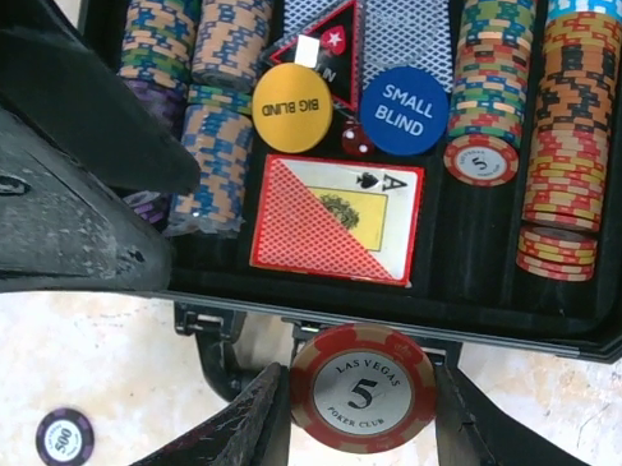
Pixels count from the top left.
**Hey, which is nearer the camera, the stray red chip at (363,383) or the blue button?**
The stray red chip.

**Give me the width of the blue button, please.**
1.9 inches.

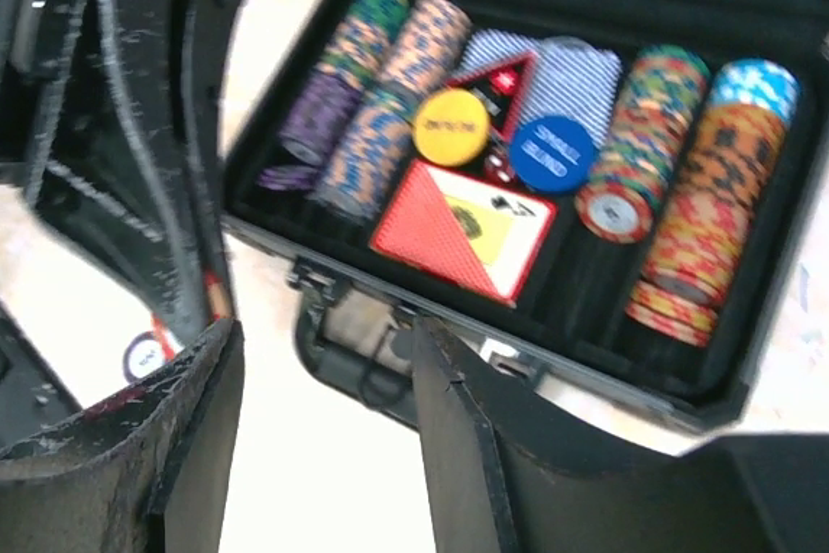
**Give me the width of the yellow button at (452,117), please.**
1.9 inches.

